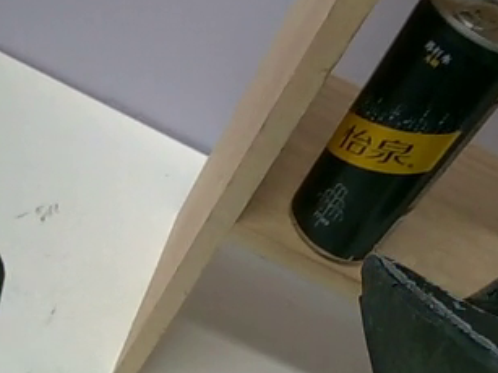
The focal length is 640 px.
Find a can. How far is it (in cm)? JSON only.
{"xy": [463, 47], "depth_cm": 25.7}
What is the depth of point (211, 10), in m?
0.608
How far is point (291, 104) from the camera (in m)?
0.285
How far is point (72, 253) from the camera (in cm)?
55.2
